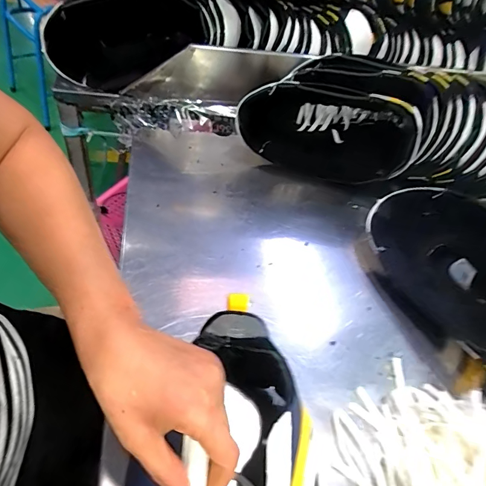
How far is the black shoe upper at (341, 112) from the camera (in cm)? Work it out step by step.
Edges: (236, 120), (422, 120)
True span ≈ 26.4 cm
Apparent span = 422 - 236 = 186 px
Focal length ≈ 370 px
Distance = focal length · true span / apparent span = 370 · 26.4 / 186 = 52.5 cm
